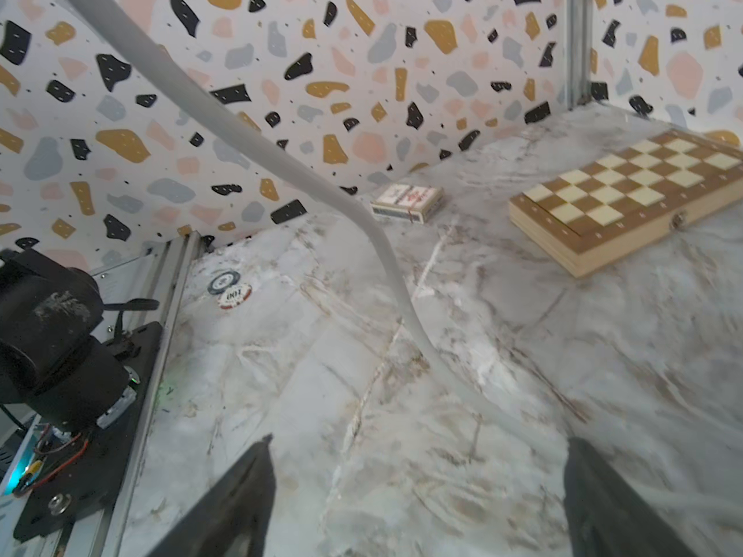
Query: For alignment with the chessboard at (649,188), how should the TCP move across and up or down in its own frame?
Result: 236 millimeters right; 48 millimeters down
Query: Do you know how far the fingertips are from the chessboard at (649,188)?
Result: 404 millimeters
